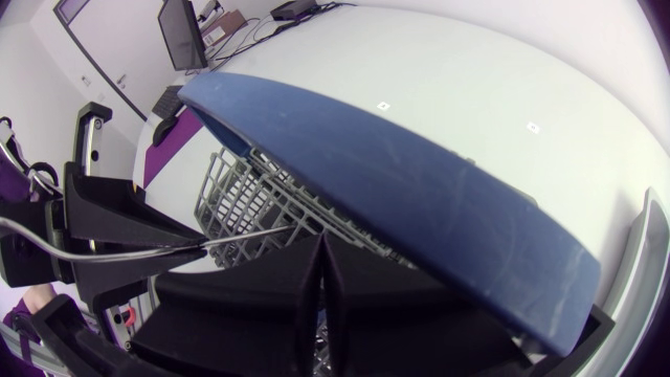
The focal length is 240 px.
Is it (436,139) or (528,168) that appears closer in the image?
(528,168)

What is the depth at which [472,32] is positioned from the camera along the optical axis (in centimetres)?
38.5

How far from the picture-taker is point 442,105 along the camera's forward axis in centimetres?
30.9

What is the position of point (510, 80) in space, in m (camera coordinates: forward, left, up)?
(0.284, -0.309, 0.161)

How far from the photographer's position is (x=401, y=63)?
0.399 meters

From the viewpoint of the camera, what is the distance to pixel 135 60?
1.648 meters

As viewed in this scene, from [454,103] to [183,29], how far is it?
92.7cm

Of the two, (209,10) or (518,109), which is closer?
(518,109)

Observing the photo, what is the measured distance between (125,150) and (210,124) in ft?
8.841

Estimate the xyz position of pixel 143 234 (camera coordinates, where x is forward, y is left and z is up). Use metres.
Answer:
(0.071, 0.071, -0.022)

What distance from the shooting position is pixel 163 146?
2.037ft

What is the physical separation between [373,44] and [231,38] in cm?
102.1

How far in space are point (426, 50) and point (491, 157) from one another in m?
0.278

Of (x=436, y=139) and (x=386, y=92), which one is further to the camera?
(x=386, y=92)

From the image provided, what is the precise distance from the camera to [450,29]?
0.415 metres

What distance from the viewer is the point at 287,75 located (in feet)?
1.729

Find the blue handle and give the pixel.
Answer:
(398, 199)

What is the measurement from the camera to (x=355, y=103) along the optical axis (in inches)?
14.94
